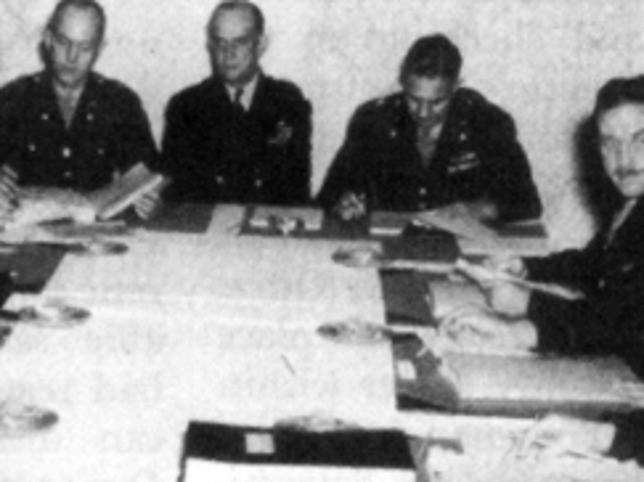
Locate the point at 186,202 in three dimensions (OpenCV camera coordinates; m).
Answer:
(-0.42, -0.12, 4.48)

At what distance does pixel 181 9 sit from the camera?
5.26 m

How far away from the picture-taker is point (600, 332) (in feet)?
9.40

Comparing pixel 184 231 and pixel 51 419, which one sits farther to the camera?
pixel 184 231

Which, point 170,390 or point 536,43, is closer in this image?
point 170,390

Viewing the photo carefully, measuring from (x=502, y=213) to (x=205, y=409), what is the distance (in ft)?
7.42

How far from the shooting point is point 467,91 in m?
4.74

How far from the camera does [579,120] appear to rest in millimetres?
5330

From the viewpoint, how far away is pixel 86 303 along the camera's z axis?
9.64 ft

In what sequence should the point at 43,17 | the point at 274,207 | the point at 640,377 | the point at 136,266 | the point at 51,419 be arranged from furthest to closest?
the point at 43,17
the point at 274,207
the point at 136,266
the point at 640,377
the point at 51,419

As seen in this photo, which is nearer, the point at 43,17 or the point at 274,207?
the point at 274,207

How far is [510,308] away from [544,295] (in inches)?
4.1

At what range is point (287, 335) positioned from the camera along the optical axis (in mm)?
2740

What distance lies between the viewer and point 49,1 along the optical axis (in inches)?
206

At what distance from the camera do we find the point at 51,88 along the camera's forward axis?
4667 millimetres

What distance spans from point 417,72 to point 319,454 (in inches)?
109

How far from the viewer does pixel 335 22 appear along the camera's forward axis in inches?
207

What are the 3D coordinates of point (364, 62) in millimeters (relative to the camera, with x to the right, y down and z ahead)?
(150, -649, 5293)

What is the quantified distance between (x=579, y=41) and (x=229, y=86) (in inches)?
51.8

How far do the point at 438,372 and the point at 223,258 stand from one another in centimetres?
103

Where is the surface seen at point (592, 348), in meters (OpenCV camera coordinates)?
(0.53, 0.21, 2.87)

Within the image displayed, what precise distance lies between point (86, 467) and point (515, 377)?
2.73ft

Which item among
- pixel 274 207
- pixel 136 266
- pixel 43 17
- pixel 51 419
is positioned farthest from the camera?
pixel 43 17
